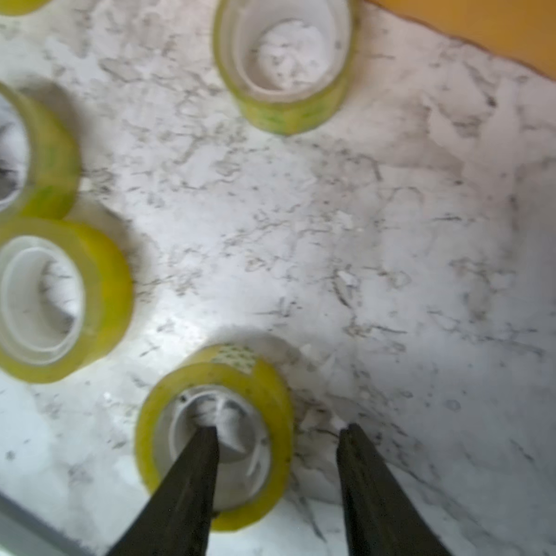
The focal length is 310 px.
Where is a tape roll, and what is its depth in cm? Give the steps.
Location: (226, 390)
Edges: (151, 391), (289, 474)
Apparent span = √((289 − 151)² + (474 − 391)²) = 161 px
Actual span ≈ 4.8 cm
Depth = focal length × actual span ÷ apparent span = 310 × 4.8 ÷ 161 = 9.2 cm
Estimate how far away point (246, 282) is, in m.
0.11
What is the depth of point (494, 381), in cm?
10.0
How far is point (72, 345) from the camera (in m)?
0.10
